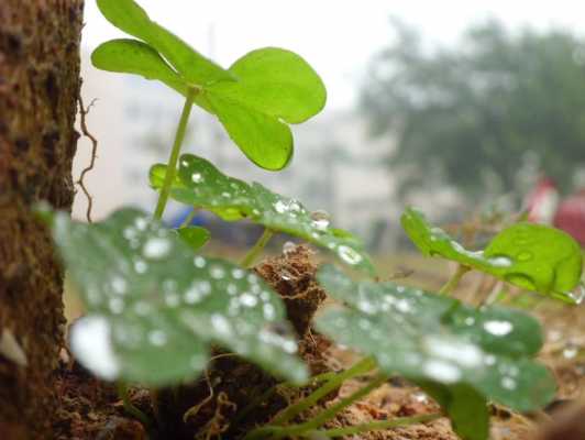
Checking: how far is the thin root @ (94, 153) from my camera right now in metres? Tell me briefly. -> 0.103 metres, roughly.
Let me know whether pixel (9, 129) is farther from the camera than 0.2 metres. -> no
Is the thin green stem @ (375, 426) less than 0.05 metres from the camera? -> no
